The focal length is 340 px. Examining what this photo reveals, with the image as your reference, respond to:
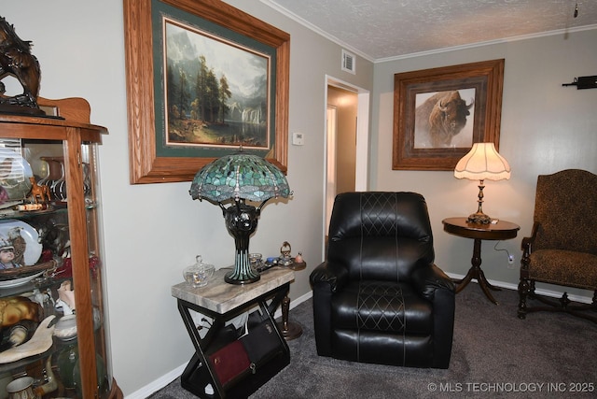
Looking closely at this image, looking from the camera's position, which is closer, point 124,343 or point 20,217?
point 20,217

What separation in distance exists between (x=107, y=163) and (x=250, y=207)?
754mm

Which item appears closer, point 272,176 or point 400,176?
point 272,176

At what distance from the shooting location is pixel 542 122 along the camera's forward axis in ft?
10.8

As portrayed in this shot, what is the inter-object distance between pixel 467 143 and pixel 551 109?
76 cm

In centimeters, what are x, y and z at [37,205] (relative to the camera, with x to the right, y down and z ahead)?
(-92, 2, 120)

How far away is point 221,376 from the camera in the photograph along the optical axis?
189 centimetres

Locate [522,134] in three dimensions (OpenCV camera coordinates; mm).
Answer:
(2215, -645, 3381)

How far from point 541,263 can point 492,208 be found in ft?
3.00

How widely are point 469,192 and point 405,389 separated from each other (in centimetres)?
240

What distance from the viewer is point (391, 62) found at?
4016 millimetres

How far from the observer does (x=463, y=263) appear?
3.81 m

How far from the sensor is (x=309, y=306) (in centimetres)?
316

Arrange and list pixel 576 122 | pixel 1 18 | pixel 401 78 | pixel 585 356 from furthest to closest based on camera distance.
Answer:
pixel 401 78, pixel 576 122, pixel 585 356, pixel 1 18

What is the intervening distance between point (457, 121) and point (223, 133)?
2638mm

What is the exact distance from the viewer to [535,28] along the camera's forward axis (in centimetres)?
308

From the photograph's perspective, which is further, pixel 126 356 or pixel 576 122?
pixel 576 122

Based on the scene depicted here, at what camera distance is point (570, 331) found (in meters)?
2.67

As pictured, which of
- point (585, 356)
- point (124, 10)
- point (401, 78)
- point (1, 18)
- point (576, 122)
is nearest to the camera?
point (1, 18)

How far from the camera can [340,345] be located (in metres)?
2.19

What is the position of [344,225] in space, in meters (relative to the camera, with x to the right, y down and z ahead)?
(0.36, 0.20, 2.68)

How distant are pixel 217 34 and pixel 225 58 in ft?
0.48

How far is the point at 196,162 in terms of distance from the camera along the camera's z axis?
2109 millimetres
